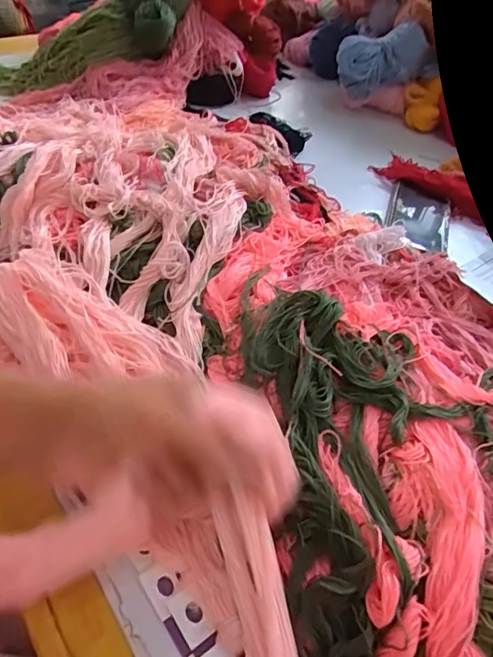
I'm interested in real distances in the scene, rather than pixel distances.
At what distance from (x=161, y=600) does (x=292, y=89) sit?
860mm

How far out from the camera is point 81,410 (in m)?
0.256

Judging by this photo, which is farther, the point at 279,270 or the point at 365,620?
the point at 279,270

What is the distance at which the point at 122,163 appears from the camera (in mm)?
498

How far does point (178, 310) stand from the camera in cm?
38.8

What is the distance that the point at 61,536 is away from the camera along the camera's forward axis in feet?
0.936

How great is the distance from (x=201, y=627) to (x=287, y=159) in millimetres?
548

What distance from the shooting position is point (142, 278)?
40.4 cm

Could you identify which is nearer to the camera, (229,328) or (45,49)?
(229,328)

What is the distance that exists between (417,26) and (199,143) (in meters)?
0.439

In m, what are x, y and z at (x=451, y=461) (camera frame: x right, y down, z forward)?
(0.129, 0.084, 0.303)

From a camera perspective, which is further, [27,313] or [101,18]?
[101,18]

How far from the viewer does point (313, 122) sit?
849 millimetres

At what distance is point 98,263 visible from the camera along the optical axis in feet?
1.337

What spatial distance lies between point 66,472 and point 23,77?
2.335 feet

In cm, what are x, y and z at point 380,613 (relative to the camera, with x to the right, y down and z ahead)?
(7.3, 15.4, 26.0)

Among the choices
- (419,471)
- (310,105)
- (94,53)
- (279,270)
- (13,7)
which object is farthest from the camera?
(13,7)

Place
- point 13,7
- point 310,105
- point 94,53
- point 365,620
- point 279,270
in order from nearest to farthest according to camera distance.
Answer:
point 365,620 < point 279,270 < point 94,53 < point 310,105 < point 13,7

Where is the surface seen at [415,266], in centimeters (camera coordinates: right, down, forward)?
(16.3, -6.0, 46.4)

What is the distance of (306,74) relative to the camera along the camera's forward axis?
917 mm

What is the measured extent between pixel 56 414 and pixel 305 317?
0.195 metres

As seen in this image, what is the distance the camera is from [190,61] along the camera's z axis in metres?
0.752

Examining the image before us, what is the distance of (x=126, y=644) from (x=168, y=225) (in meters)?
0.314
